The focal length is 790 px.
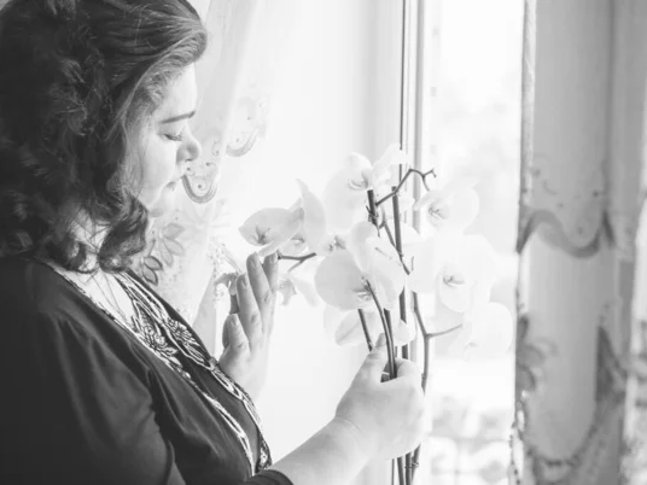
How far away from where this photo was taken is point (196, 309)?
1.49 m

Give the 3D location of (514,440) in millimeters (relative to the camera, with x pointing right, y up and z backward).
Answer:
(203, -211, -846)

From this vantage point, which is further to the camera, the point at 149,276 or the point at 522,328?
the point at 149,276

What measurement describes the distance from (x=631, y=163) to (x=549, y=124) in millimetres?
97

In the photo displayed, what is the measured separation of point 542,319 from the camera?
0.81 metres

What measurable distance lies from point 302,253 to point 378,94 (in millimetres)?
674

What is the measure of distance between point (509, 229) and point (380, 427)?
0.62 meters

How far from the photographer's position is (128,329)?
93 centimetres

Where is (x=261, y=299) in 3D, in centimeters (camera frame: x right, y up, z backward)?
(-9, -8, -116)

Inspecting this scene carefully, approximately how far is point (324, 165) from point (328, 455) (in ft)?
2.82

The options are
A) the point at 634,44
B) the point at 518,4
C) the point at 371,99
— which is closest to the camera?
the point at 634,44

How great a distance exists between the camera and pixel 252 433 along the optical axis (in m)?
1.04

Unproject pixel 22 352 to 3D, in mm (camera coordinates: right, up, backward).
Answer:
(-299, -109, -786)

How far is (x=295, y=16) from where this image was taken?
1413 mm

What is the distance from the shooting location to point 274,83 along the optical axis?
1416mm

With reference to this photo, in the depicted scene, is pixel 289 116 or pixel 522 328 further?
pixel 289 116

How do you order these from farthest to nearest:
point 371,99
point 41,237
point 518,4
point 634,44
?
point 371,99 > point 518,4 > point 41,237 > point 634,44

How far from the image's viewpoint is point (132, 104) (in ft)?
2.99

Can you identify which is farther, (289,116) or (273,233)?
(289,116)

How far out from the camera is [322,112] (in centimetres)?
163

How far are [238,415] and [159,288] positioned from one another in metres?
0.49

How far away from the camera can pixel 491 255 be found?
2.97ft

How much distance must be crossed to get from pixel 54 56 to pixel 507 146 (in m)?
0.81
